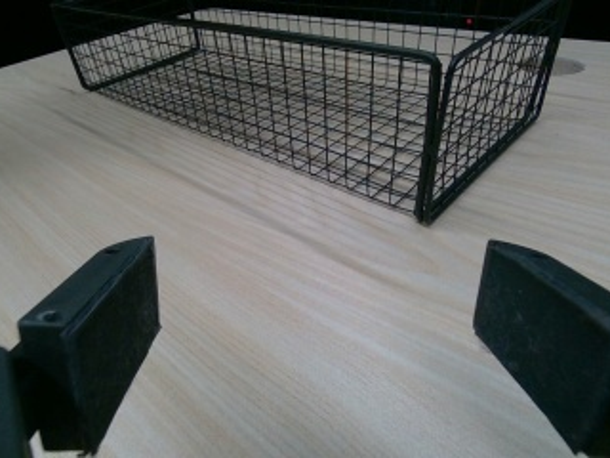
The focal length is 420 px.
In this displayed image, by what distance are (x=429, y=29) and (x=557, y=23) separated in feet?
0.845

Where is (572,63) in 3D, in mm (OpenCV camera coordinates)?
(223, -138, 361)

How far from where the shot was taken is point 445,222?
206 millimetres

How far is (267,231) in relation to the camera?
207 millimetres

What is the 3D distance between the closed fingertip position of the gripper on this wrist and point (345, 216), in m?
0.104

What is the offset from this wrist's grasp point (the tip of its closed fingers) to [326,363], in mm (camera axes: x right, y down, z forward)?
(7, 41, 35)

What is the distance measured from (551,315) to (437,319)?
0.091 meters

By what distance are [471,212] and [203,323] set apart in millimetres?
139

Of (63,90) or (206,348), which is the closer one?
(206,348)

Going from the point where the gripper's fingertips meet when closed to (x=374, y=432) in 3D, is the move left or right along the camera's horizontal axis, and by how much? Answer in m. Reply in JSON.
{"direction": "right", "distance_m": 0.020}

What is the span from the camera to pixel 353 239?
0.199 m

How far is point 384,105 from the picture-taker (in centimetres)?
31.5

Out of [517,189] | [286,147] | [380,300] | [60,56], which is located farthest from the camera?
[60,56]

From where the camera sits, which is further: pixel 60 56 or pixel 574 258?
pixel 60 56

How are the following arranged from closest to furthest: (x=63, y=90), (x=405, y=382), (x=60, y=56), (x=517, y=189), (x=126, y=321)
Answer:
1. (x=126, y=321)
2. (x=405, y=382)
3. (x=517, y=189)
4. (x=63, y=90)
5. (x=60, y=56)

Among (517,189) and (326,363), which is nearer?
(326,363)

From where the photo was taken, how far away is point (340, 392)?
0.139 metres

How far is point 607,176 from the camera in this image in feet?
0.751

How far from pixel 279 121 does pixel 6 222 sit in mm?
187

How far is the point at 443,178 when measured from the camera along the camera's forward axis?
0.218m

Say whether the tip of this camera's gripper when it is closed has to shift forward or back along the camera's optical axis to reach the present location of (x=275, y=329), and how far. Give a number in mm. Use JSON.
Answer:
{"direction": "forward", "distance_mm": 47}

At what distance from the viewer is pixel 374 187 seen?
0.231 metres

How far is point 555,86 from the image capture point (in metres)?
0.325

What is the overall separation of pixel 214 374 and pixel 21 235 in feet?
0.497

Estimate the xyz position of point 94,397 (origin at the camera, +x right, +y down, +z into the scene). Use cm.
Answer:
(-3.1, 2.5, 5.9)

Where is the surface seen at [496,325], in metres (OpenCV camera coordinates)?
(0.039, 0.020, 0.086)

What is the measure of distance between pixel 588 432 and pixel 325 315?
106mm
